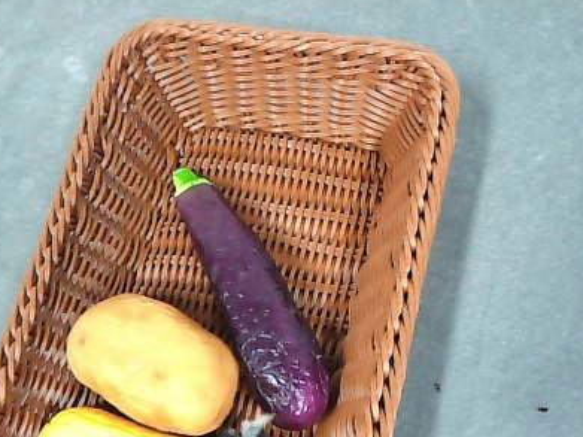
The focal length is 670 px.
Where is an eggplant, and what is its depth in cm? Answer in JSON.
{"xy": [255, 303], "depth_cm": 33.2}
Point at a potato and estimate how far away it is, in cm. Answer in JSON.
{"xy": [152, 364], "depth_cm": 30.8}
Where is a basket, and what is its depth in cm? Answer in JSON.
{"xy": [397, 184], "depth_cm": 36.3}
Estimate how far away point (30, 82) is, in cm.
44.8
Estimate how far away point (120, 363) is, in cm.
31.1
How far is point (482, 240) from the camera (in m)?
0.378
